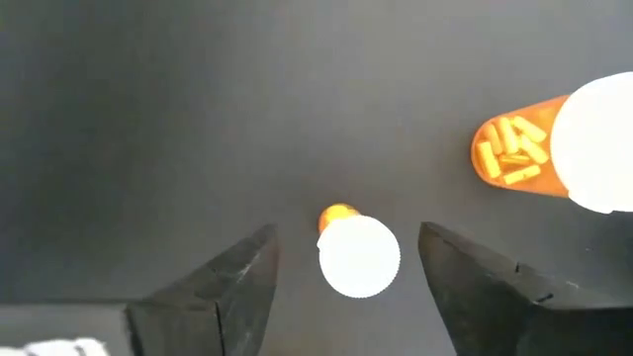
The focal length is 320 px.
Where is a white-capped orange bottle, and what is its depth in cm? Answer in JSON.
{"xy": [552, 148], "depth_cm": 10.7}
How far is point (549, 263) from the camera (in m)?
0.168
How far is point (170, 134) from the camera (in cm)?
16.0
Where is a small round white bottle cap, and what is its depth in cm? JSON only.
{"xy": [359, 250], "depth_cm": 10.3}
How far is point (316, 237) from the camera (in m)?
0.164
